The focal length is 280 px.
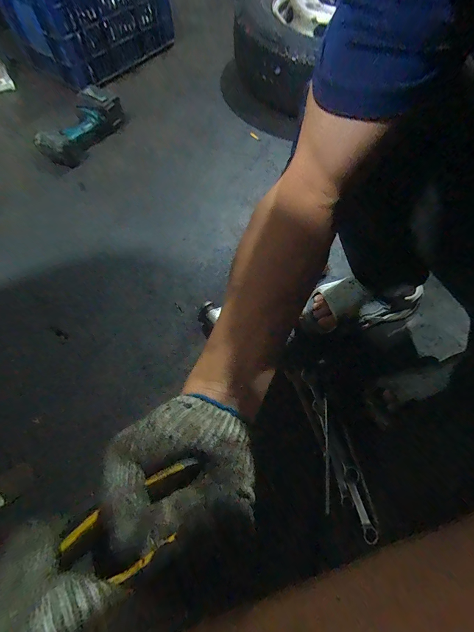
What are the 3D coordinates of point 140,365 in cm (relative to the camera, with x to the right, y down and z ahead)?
(-20.2, 10.4, 59.7)

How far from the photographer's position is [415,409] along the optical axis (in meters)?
0.52

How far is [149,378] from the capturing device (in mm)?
590

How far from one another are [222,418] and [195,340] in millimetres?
407

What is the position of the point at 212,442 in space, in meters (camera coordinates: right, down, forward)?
(-0.018, 0.094, 0.211)

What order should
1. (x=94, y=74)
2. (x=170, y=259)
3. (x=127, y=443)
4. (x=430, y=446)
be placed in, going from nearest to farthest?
(x=127, y=443) < (x=430, y=446) < (x=170, y=259) < (x=94, y=74)

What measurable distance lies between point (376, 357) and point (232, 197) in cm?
56.8

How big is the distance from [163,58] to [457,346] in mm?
1530

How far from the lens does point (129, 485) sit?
0.590 ft

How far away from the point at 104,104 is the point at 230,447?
1107 mm

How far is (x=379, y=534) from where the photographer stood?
43.1cm

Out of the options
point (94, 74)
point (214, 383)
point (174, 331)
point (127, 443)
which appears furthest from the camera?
point (94, 74)

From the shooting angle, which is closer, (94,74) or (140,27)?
(94,74)

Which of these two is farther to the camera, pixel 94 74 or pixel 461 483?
pixel 94 74

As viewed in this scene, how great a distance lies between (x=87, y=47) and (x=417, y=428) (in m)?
1.44

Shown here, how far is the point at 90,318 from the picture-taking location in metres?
0.64

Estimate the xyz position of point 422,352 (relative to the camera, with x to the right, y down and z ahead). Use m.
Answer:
(0.410, 0.081, 0.625)

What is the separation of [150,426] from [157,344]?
0.42 m

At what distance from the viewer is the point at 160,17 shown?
116.9cm

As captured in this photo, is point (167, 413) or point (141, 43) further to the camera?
point (141, 43)

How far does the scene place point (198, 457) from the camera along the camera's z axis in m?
0.21

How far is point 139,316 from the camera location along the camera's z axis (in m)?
0.64

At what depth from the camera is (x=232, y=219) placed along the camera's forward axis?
0.77 meters
